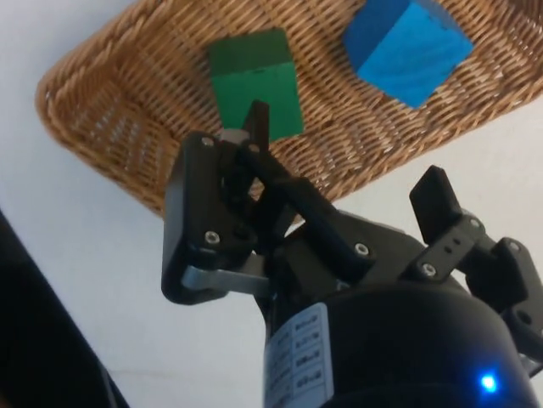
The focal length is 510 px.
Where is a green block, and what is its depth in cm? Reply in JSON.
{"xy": [255, 77], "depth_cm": 29.4}
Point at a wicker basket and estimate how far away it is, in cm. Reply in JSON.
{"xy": [102, 110], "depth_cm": 34.1}
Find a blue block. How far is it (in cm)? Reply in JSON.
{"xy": [409, 49], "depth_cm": 28.9}
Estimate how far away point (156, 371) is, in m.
0.637
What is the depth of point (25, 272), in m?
1.644
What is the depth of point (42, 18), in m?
0.333
